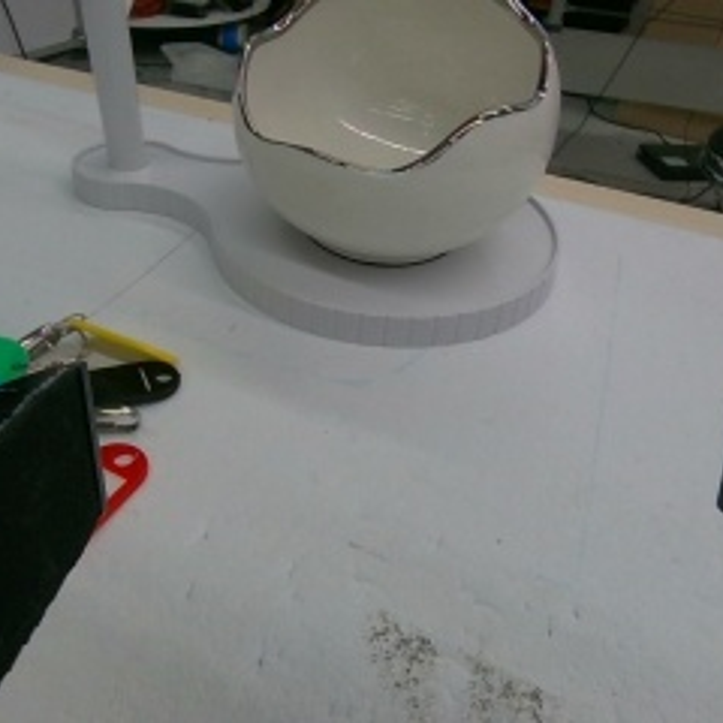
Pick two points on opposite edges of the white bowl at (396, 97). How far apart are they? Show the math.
True size ≈ 12.1 cm
Opposite edges: (236, 132), (552, 132)
Size in the image = 552 − 236 = 316 px
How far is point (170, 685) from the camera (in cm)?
16.0
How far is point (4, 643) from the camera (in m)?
0.07
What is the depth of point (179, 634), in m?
0.17
